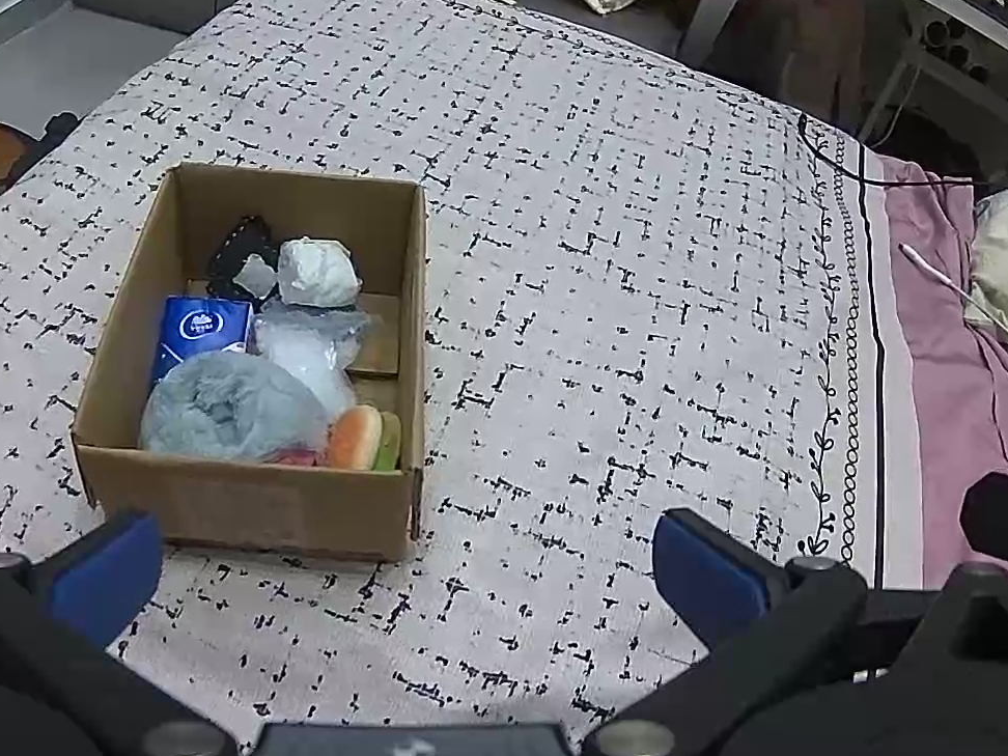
Prompt: Is the measured width of the white wad below 0.077 meters?
Response: Yep

Prompt: Given that the orange-green sponge won't move, must the blue tissue pack go left or right to reach it?
Response: Right

Prompt: Would moving the white wad left or right bring it to the horizontal centre of the image?
Response: Right

